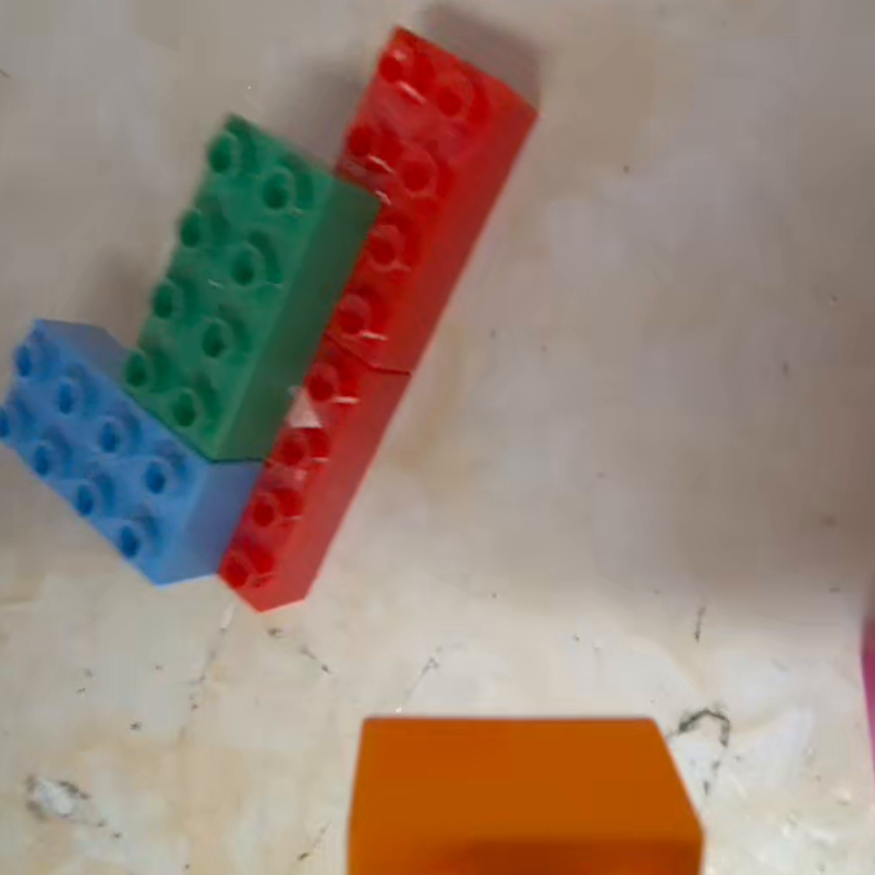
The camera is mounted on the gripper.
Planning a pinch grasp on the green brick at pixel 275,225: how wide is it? around 0.038 m
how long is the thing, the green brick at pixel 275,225 around 0.064 m
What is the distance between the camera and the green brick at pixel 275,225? around 0.186 m
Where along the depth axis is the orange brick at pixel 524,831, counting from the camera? around 0.079 m
